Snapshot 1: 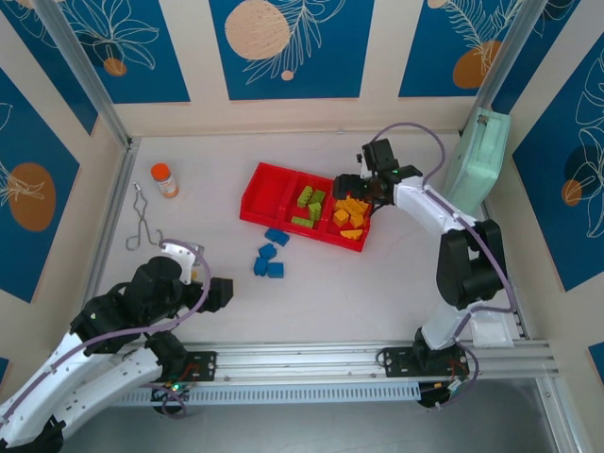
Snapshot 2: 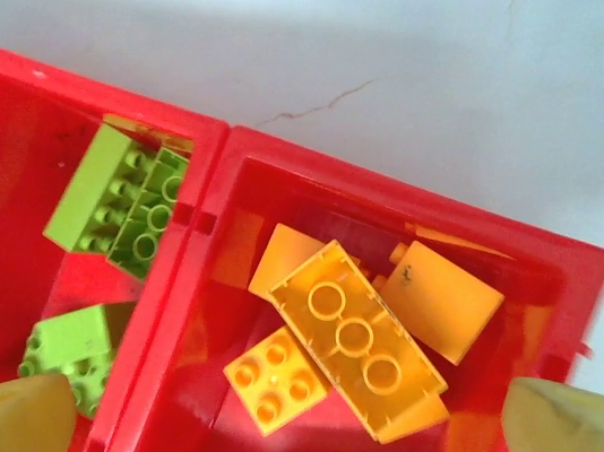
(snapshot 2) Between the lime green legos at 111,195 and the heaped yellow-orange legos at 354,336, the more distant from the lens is the lime green legos.
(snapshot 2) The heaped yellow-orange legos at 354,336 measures 0.031 m across.
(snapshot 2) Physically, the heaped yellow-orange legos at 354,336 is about 0.064 m in length.
